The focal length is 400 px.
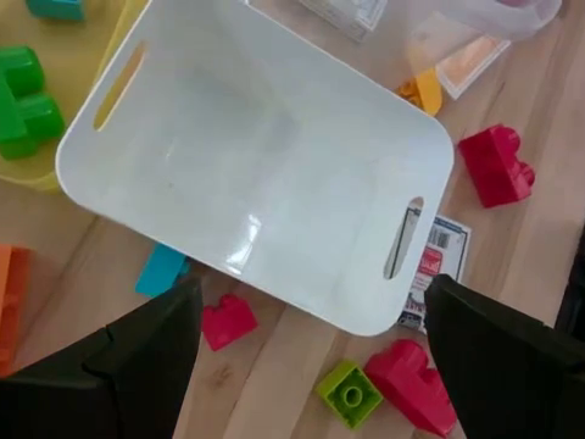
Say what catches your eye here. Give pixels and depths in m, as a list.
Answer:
- white bin (261, 159): 0.291 m

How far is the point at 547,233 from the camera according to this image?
369 millimetres

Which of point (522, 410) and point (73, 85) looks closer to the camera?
point (522, 410)

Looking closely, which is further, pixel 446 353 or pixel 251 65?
pixel 251 65

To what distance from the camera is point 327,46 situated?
0.323m

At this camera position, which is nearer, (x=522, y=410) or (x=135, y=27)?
(x=522, y=410)

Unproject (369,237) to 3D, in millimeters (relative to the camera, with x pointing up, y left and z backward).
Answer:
(-13, -55, -287)

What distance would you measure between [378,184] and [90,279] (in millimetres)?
216

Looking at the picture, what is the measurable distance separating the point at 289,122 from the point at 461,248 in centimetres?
16.7

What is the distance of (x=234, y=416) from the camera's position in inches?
10.42

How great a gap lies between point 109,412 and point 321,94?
0.242 meters

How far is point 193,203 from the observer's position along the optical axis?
27.2 centimetres

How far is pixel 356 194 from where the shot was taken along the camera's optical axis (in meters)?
0.308

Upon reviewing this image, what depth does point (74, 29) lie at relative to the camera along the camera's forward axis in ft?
0.866

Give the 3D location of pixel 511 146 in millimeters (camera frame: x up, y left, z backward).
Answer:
(59, -177, -327)

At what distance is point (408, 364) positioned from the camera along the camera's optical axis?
27.7cm

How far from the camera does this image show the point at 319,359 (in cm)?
28.8

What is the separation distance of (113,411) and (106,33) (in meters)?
0.285
